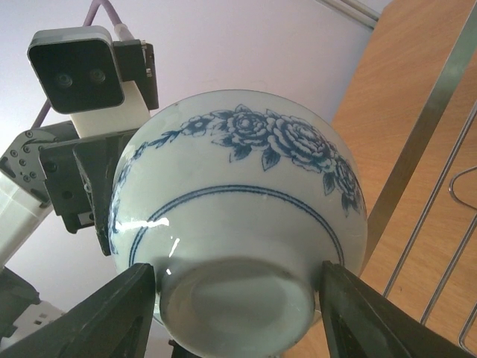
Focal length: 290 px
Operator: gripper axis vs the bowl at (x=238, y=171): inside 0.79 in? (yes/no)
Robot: No
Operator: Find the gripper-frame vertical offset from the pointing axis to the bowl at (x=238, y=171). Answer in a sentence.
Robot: For the arm to point straight at the bowl at (x=238, y=171), its up/down shift in the gripper's own frame is 35 mm up.
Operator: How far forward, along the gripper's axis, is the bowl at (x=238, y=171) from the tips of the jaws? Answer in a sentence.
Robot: Projected onto the approach axis, the distance from the fingertips to the bowl at (x=238, y=171) comes to 9 mm.
